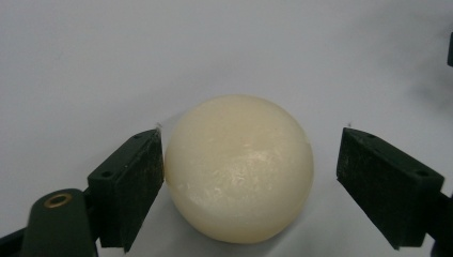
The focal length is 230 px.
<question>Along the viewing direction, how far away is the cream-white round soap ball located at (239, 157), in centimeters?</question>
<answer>roughly 9.6 centimeters</answer>
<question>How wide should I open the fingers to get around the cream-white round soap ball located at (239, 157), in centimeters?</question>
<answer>roughly 6.3 centimeters</answer>
